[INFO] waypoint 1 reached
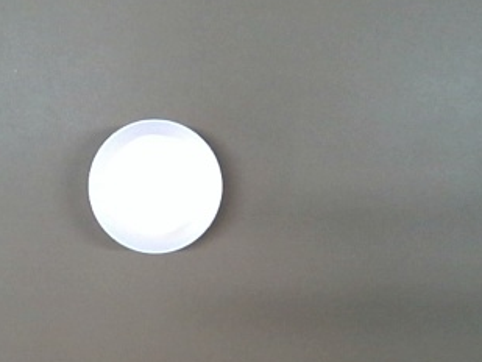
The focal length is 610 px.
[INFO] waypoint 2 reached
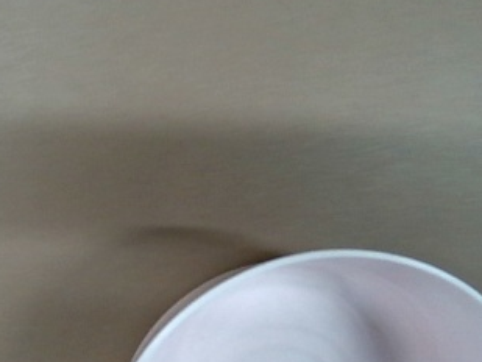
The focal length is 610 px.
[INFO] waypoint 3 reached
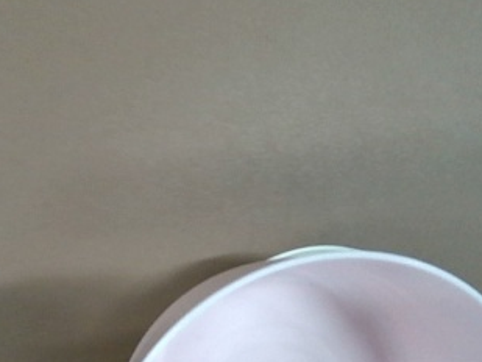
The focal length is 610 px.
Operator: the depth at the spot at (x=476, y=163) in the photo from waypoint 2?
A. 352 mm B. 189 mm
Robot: B
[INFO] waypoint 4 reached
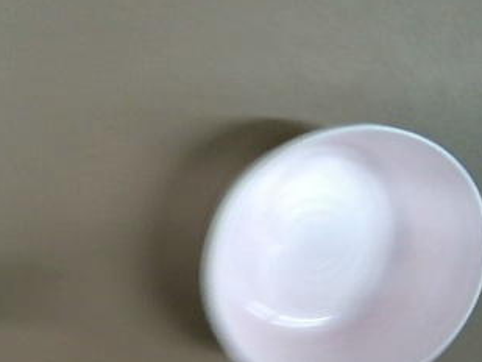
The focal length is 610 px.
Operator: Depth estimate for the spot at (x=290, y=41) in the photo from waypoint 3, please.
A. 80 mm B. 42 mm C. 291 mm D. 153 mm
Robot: C
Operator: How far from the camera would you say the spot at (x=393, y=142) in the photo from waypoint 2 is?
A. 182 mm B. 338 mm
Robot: A
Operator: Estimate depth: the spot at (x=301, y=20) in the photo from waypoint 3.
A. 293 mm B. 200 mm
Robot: A
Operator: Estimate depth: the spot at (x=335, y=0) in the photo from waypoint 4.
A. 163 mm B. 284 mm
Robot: B
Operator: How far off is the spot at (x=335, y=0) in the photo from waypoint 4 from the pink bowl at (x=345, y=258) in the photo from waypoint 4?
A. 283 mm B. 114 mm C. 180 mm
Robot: B
